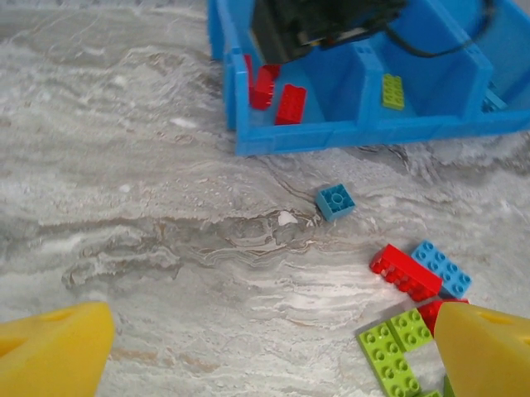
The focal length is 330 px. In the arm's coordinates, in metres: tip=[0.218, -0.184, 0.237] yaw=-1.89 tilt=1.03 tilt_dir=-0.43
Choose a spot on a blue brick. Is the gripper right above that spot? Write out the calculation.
Blue brick: at (457, 281)
Spot straight below the gripper: (226, 377)
Gap right in the picture ≈ 0.234 m
Gap up in the picture ≈ 0.090 m
Picture right, in the arm's axes = (cos(yaw), sin(yaw)) = (cos(-1.89), sin(-1.89)) = (-0.314, -0.949)
Picture up, in the arm's axes = (-sin(yaw), cos(yaw)) = (0.949, -0.314)
Move = gap right × picture right + gap up × picture up = 0.234 × (-0.314, -0.949) + 0.090 × (0.949, -0.314) = (0.012, -0.250) m
Goal = tip + move = (0.218, -0.184) + (0.012, -0.250) = (0.230, -0.434) m
Distance to move = √(0.012² + (-0.250)²) = 0.250 m
Lined up (within 0.02 m)? 0.250 ≥ 0.02, so no
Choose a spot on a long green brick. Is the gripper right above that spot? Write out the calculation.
Long green brick: at (398, 382)
Spot straight below the gripper: (226, 377)
Gap right in the picture ≈ 0.153 m
Gap up in the picture ≈ -0.002 m
Picture right, in the arm's axes = (cos(yaw), sin(yaw)) = (cos(-1.89), sin(-1.89)) = (-0.314, -0.949)
Picture up, in the arm's axes = (-sin(yaw), cos(yaw)) = (0.949, -0.314)
Move = gap right × picture right + gap up × picture up = 0.153 × (-0.314, -0.949) + (-0.002) × (0.949, -0.314) = (-0.050, -0.145) m
Goal = tip + move = (0.218, -0.184) + (-0.050, -0.145) = (0.168, -0.329) m
Distance to move = √((-0.050)² + (-0.145)²) = 0.153 m
Lined up (within 0.02 m)? 0.153 ≥ 0.02, so no
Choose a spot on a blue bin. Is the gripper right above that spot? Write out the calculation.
Blue bin: at (448, 88)
Spot straight below the gripper: (226, 377)
Gap right in the picture ≈ 0.265 m
Gap up in the picture ≈ 0.336 m
Picture right, in the arm's axes = (cos(yaw), sin(yaw)) = (cos(-1.89), sin(-1.89)) = (-0.314, -0.949)
Picture up, in the arm's axes = (-sin(yaw), cos(yaw)) = (0.949, -0.314)
Move = gap right × picture right + gap up × picture up = 0.265 × (-0.314, -0.949) + 0.336 × (0.949, -0.314) = (0.236, -0.357) m
Goal = tip + move = (0.218, -0.184) + (0.236, -0.357) = (0.454, -0.541) m
Distance to move = √(0.236² + (-0.357)²) = 0.428 m
Lined up (within 0.02 m)? 0.428 ≥ 0.02, so no
